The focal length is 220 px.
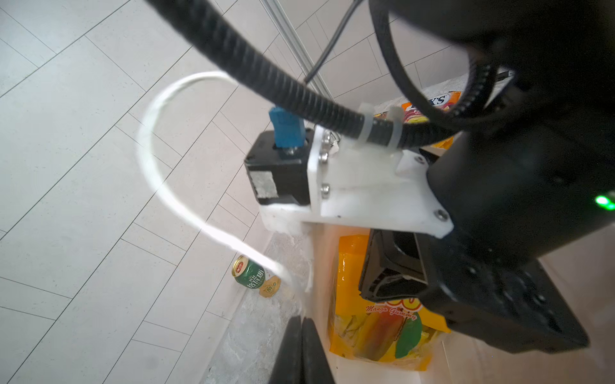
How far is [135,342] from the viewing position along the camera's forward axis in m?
0.474

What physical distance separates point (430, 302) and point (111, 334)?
61.1 centimetres

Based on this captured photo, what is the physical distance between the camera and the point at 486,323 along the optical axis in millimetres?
86

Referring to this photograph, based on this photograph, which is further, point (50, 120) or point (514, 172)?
point (50, 120)

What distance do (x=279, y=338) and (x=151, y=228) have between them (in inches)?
14.53

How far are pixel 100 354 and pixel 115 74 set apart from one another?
1.769 feet

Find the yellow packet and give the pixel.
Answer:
[376,332]

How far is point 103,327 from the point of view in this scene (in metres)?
0.439

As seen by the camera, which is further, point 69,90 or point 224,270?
point 224,270

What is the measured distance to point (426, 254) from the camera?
9.1cm

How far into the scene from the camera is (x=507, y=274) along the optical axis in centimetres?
9.5

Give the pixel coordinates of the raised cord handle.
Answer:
[143,139]

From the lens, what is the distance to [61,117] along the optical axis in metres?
0.395

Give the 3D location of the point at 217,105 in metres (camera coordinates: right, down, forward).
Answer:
(-0.218, -0.254, 0.590)

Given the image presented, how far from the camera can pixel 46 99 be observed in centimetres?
38.3

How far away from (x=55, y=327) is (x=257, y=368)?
1.264 ft

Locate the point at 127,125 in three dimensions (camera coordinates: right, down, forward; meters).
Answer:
(-0.363, -0.158, 0.460)

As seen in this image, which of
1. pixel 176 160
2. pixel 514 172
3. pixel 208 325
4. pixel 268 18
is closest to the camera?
pixel 514 172

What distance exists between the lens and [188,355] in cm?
54.6
